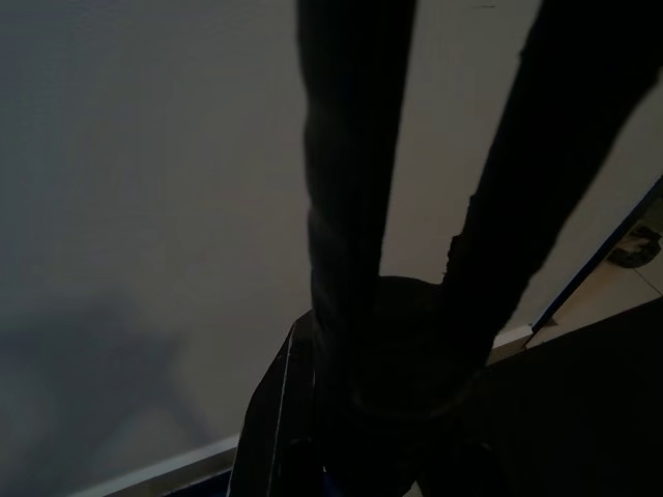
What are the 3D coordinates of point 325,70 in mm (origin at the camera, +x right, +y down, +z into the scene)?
(-1, -17, 40)

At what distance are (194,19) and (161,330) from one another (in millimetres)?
230

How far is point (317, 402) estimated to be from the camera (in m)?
0.067

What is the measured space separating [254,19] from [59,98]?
10.1 cm

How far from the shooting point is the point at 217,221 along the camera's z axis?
0.916 feet

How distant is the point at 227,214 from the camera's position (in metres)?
0.279

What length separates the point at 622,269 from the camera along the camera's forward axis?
0.914 metres

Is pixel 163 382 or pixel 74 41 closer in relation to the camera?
pixel 74 41

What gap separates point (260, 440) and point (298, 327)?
0.073 feet

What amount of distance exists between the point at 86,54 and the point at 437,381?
0.212m

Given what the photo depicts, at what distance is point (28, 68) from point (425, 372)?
0.219 metres

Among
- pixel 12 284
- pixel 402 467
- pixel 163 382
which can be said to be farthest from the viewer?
pixel 163 382

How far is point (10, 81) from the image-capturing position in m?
0.186

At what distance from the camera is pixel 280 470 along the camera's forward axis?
6.2cm

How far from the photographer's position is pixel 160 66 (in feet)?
0.672

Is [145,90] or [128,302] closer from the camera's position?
[145,90]

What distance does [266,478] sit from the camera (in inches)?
2.43

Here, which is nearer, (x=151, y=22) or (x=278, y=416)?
(x=278, y=416)

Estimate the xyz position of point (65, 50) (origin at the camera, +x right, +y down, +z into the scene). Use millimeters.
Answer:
(-120, -87, 186)

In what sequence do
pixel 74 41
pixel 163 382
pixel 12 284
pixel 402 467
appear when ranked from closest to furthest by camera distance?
pixel 402 467 → pixel 74 41 → pixel 12 284 → pixel 163 382

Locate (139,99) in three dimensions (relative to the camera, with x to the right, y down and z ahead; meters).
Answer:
(-0.099, -0.074, 0.211)

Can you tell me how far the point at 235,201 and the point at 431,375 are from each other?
23.2 cm

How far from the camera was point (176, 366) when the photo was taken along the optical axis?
0.363m
